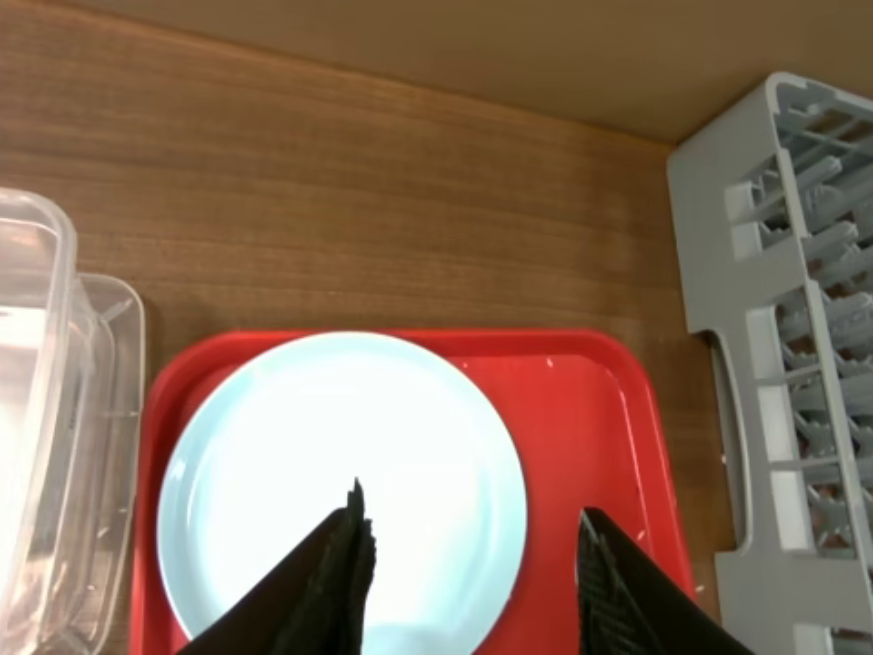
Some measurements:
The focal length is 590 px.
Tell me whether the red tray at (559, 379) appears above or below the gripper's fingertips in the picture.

Above.

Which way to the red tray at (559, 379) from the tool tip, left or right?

Right.

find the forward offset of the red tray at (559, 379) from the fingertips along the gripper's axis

About 26.0 cm.

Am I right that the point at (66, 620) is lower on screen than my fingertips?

Yes.

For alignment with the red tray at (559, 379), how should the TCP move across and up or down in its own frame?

Right 5.6 cm, down 12.6 cm.

